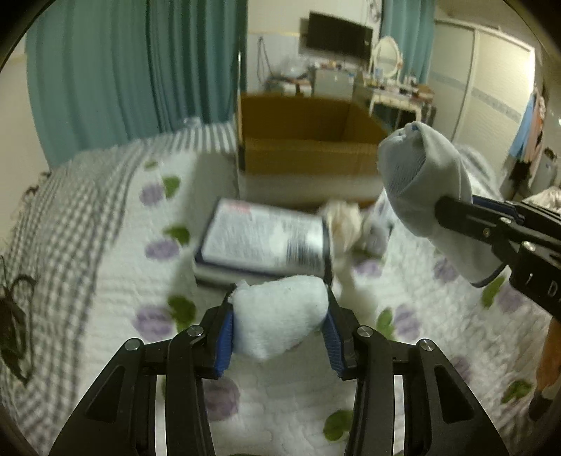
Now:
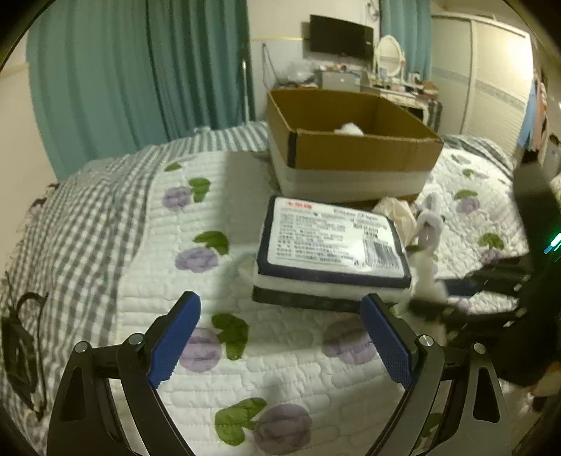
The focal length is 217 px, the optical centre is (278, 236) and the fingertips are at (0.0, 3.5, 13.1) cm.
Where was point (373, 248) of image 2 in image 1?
[297, 249]
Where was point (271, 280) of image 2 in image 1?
[205, 273]
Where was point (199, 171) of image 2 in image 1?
[173, 170]
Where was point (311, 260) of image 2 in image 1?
[237, 257]
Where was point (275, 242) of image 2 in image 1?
[210, 242]
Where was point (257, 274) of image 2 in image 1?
[195, 267]
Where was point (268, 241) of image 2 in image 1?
[205, 240]
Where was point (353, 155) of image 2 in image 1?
[301, 162]
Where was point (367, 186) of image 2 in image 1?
[319, 189]
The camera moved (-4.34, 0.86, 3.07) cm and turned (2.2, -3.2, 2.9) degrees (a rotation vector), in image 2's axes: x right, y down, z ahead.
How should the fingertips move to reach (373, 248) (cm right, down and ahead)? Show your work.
In image 1: (297, 249)
Lens distortion: too large to triangulate
Depth by eye ≈ 14.9 cm
Right of the camera ≈ 7.1 cm
Down from the camera ≈ 0.9 cm
From the fingertips = (right, down, depth) - fingertips = (7.1, 0.9, 14.9) - (0.0, 3.5, 13.1) = (7.1, -2.6, 1.8) cm
Between the fingers? no
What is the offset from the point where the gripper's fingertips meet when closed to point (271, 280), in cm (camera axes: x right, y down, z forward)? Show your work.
In image 1: (205, 273)
Lens distortion: too large to triangulate
Depth by eye ≈ 13.3 cm
Right of the camera = (x - centre x) · depth / focal length = (271 - 278) · 13.3 / 217 = -0.4 cm
Down from the camera = (y - centre y) · depth / focal length = (280 - 236) · 13.3 / 217 = 2.7 cm
From the fingertips = (right, down, depth) - fingertips = (-0.4, 2.7, 13.3) - (0.0, 3.5, 13.1) = (-0.4, -0.8, 0.2) cm
Between the fingers? yes
